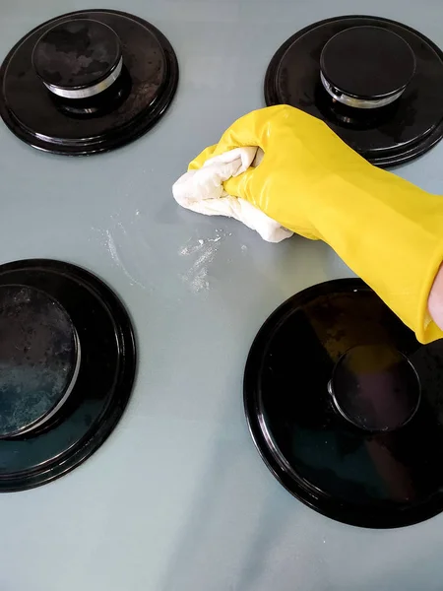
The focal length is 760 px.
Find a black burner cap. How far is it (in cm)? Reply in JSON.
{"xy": [367, 63], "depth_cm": 58.5}
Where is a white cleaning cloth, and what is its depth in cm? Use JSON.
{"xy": [218, 199], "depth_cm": 58.0}
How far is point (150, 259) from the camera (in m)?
0.581
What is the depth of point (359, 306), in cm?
55.5
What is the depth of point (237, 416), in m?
0.538
